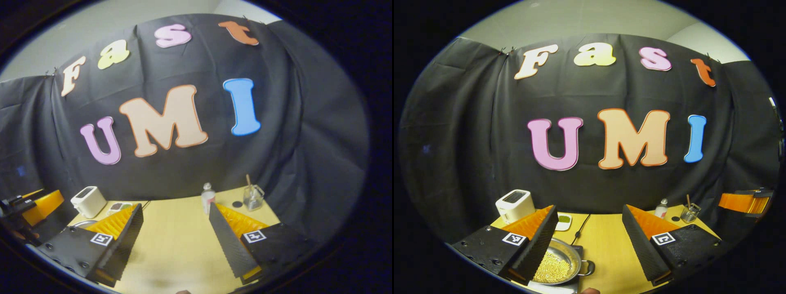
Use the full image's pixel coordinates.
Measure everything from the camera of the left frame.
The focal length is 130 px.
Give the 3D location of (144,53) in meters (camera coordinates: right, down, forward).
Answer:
(-0.251, -0.595, 0.513)

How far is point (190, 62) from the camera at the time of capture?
21.54 inches

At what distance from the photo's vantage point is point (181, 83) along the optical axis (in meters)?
0.576

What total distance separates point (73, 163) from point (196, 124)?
928 mm

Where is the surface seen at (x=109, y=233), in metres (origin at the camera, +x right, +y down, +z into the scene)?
(-0.063, 0.079, 0.064)

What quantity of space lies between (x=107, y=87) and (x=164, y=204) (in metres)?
0.851

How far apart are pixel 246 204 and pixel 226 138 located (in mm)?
388

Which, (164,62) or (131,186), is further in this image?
(131,186)

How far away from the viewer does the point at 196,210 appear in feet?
2.025

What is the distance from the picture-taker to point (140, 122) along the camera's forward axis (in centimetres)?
60.5

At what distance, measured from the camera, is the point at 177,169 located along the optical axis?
0.689 meters

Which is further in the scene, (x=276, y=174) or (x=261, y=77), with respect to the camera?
(x=276, y=174)

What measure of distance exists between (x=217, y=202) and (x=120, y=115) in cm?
74.6

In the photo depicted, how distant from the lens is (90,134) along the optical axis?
2.014 ft

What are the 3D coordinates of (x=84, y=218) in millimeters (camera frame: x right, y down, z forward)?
(-703, 547, 499)

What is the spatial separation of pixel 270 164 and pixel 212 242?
0.587 meters

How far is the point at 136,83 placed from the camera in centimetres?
55.8

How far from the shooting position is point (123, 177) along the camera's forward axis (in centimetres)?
69.2

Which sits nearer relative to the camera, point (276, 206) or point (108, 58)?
point (108, 58)

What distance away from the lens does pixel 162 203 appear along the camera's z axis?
711 mm

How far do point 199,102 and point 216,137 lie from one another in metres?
0.216
